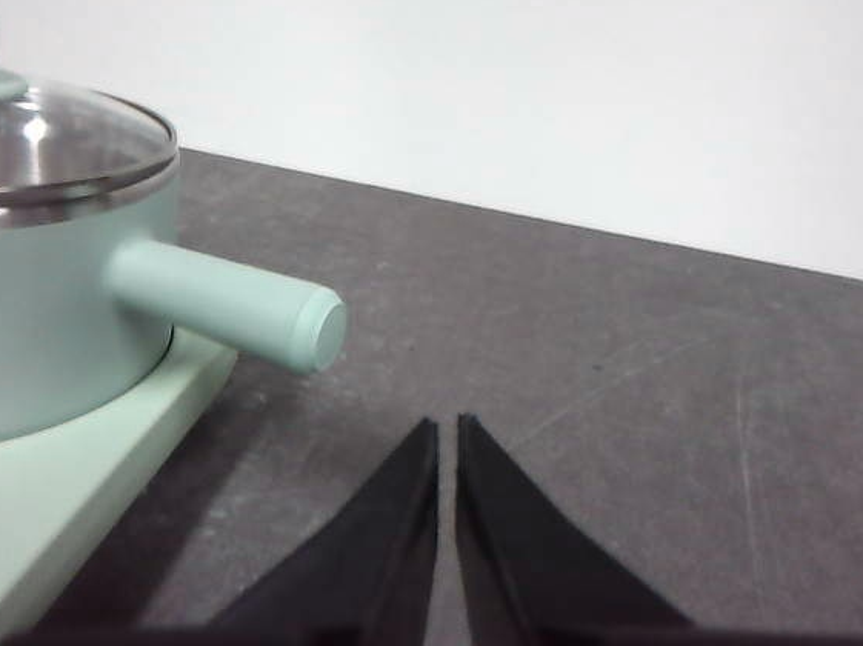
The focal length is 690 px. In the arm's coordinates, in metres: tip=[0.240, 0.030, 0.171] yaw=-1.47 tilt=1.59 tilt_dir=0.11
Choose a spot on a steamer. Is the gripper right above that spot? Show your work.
Steamer: at (34, 294)
Going straight down, the gripper lands: below the picture
Gap right in the picture: about -0.133 m
Gap up in the picture: about 0.107 m
Picture right, in the arm's axes = (cos(yaw), sin(yaw)) = (cos(-1.47), sin(-1.47)) = (0.101, -0.995)
Picture up, in the arm's axes = (-sin(yaw), cos(yaw)) = (0.995, 0.101)
Move = gap right * picture right + gap up * picture up = -0.133 * (0.101, -0.995) + 0.107 * (0.995, 0.101) = (0.093, 0.143) m
New position = tip + move = (0.240, 0.030) + (0.093, 0.143) = (0.333, 0.173) m
Length of the move = sqrt(0.093^2 + 0.143^2) = 0.171 m
Lined up (within 0.02 m)? 0.171 >= 0.02, so no
